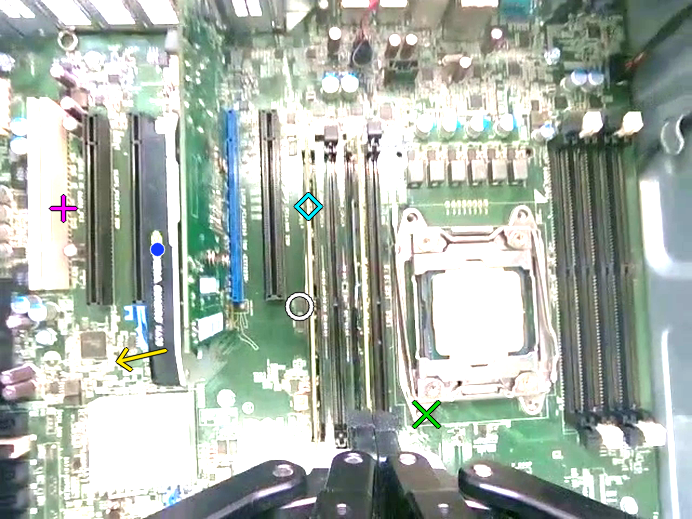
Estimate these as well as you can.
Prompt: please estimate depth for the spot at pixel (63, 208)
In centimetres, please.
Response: Approx. 19.7cm.

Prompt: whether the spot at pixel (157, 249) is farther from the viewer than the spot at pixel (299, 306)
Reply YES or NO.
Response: NO.

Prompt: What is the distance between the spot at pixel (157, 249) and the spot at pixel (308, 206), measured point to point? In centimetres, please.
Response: Approx. 8.3cm.

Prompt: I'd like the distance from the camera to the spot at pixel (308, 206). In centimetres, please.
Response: Approx. 20.3cm.

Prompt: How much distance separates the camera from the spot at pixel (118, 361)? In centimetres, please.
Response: Approx. 20.1cm.

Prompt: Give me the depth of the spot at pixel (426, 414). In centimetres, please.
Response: Approx. 20.7cm.

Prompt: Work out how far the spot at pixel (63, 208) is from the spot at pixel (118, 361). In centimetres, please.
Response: Approx. 7.5cm.

